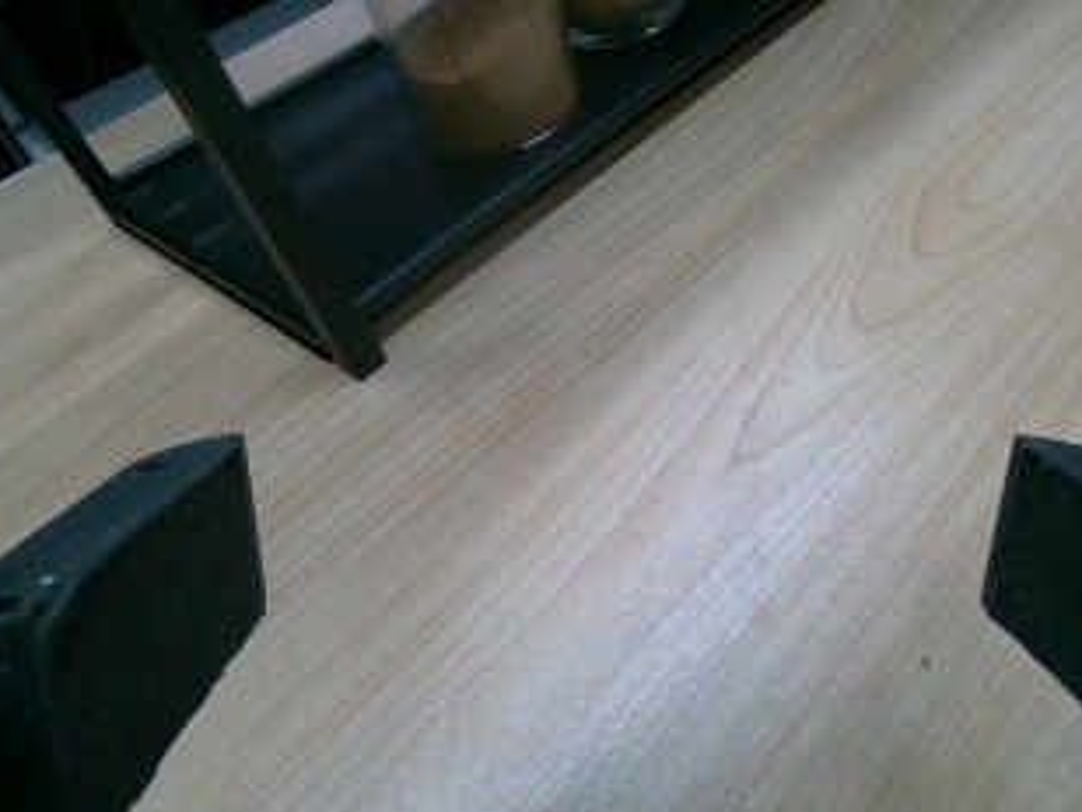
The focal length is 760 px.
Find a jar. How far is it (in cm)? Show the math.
Position in the image: (484, 61)
Edge pixels: (404, 78), (572, 78)
Apparent size = 572 − 404 = 168 px
Actual size ≈ 5.3 cm
Depth = focal length × actual size / apparent size = 760 × 5.3 / 168 = 24.0 cm
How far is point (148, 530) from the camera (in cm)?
6.9
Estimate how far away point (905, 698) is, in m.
0.11
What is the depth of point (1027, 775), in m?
0.10
